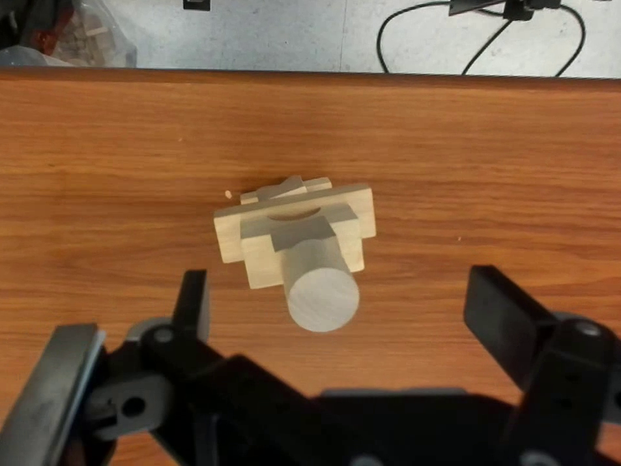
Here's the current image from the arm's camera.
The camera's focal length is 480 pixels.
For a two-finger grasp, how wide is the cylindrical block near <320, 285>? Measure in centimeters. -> about 2.7 cm
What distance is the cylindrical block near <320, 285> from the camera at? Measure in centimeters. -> about 18.6 cm
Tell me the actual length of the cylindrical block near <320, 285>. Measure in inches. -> about 1.6 in
